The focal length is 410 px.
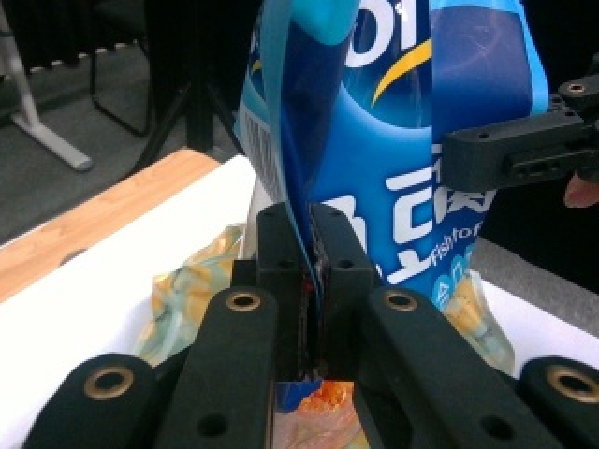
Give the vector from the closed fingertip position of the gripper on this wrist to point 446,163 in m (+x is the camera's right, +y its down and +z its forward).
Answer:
(0.053, -0.029, 0.036)

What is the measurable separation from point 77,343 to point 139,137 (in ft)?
4.97

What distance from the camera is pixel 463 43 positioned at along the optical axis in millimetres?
142

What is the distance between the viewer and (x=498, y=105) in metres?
0.14

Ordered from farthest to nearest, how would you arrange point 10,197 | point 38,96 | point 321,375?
point 38,96
point 10,197
point 321,375

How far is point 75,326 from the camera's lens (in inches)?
13.69

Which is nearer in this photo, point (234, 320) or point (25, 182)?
point (234, 320)

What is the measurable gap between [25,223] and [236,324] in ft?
4.84

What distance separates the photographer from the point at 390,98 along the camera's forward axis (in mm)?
99

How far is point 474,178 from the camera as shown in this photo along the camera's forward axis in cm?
14.9

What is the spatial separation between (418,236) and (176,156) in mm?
529

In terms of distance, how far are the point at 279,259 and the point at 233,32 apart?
1.49 metres

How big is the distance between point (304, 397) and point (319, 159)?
0.07m

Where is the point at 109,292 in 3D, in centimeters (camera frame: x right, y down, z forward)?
(-18.5, 6.7, 37.9)

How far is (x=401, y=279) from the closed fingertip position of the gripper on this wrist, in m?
0.04

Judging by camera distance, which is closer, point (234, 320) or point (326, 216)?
point (234, 320)

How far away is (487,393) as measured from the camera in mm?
55

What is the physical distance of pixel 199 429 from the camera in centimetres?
4.7

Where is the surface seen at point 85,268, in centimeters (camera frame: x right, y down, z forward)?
(-21.9, 4.5, 39.5)

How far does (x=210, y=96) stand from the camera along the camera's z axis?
1485mm

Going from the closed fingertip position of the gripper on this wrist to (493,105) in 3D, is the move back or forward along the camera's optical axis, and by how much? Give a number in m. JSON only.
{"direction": "forward", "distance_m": 0.031}

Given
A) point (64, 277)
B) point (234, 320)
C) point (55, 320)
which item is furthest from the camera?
point (64, 277)

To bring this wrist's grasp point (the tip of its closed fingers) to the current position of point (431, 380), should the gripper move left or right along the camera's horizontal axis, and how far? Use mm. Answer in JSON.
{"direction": "right", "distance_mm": 19}

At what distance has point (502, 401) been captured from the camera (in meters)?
0.05

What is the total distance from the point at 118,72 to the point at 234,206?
200.7 centimetres

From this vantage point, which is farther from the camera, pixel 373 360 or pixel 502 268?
pixel 502 268

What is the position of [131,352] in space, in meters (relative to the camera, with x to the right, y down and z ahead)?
(-0.144, 0.110, 0.336)
